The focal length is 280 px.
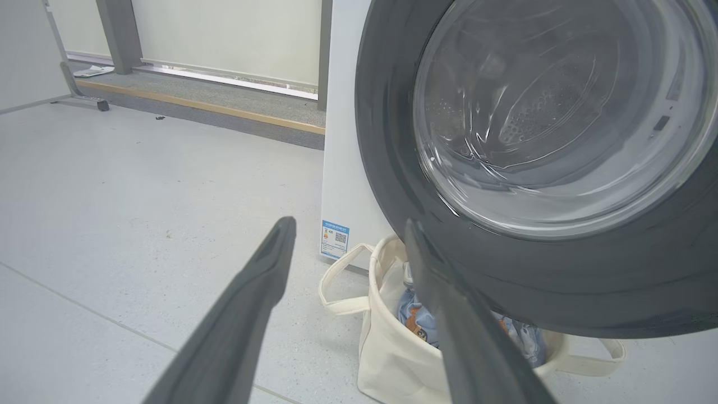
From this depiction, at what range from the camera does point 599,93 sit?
0.379m

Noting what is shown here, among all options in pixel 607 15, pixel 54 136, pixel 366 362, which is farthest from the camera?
pixel 54 136

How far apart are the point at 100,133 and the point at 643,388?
80.05 inches

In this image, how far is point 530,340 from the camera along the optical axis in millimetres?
409

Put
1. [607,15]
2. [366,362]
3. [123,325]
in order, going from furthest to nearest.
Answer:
[123,325] > [366,362] > [607,15]

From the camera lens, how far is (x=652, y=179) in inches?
15.47

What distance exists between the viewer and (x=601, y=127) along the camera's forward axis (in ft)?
1.303

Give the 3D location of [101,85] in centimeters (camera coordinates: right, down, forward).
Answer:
(-139.4, -60.5, 147.0)

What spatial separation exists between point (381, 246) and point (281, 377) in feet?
0.975

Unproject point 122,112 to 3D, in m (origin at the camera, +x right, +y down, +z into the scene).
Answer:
(-1.276, -0.454, 1.486)

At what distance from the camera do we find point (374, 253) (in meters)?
0.477

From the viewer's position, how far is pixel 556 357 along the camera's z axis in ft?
1.166

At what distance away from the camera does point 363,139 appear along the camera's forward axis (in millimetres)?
473

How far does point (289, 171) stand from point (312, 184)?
0.136 meters

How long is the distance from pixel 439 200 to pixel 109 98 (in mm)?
1949

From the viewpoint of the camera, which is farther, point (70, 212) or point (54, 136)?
point (54, 136)

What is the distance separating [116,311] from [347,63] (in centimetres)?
66.9

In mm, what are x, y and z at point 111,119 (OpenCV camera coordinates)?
(-1256, -389, 1391)

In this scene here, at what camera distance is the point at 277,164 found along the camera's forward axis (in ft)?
3.896

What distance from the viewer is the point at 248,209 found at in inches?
35.65

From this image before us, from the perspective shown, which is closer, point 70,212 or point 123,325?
point 123,325

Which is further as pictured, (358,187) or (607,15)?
(358,187)

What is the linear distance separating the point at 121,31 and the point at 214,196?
1462 millimetres
